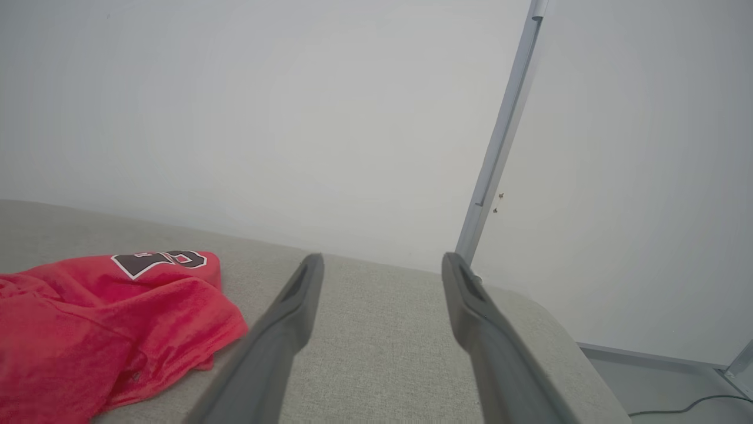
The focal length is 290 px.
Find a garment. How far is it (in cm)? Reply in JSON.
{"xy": [119, 320], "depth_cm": 21.7}
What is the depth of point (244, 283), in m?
0.38
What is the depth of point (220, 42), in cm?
54.3
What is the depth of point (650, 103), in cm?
62.2
